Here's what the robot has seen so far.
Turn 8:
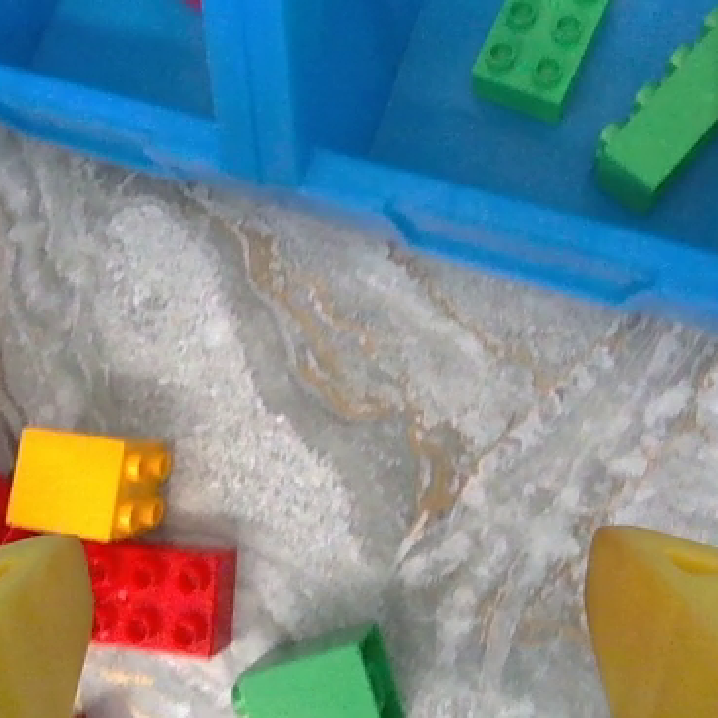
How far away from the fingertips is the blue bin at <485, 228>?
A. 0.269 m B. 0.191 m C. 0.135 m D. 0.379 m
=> C. 0.135 m
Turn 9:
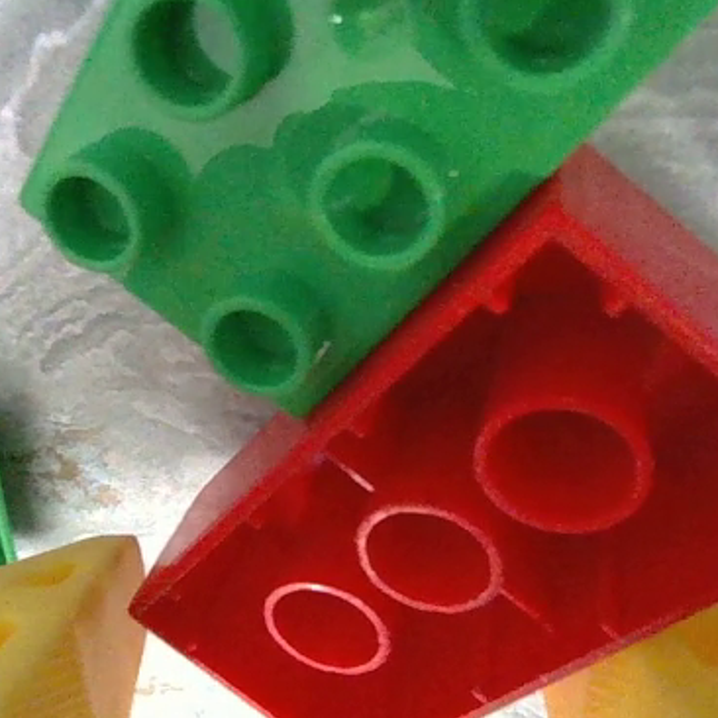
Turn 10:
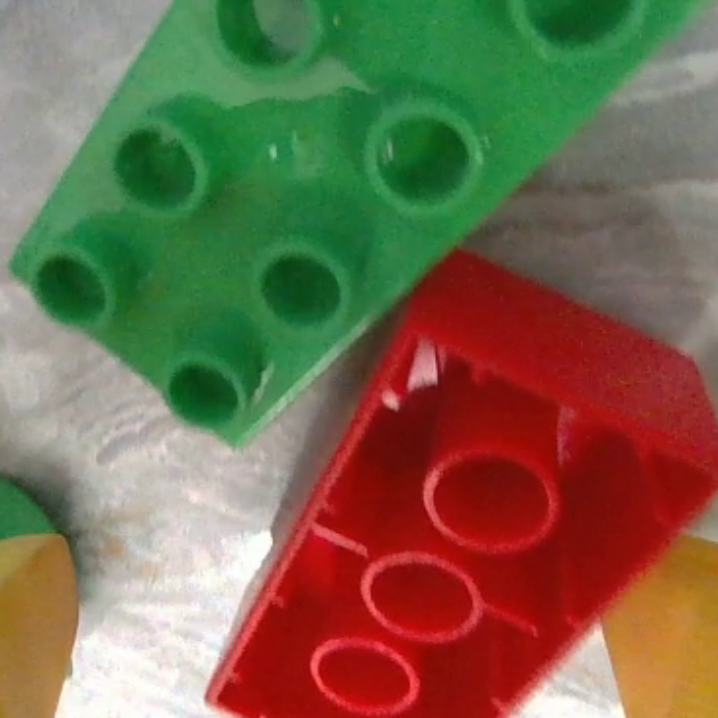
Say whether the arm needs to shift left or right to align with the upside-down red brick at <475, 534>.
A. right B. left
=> A. right
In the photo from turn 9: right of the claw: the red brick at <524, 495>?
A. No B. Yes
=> B. Yes
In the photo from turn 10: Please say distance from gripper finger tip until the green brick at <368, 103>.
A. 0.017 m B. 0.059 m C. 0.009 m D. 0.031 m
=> B. 0.059 m
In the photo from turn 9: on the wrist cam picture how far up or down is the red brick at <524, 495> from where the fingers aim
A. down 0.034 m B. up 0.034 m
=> B. up 0.034 m
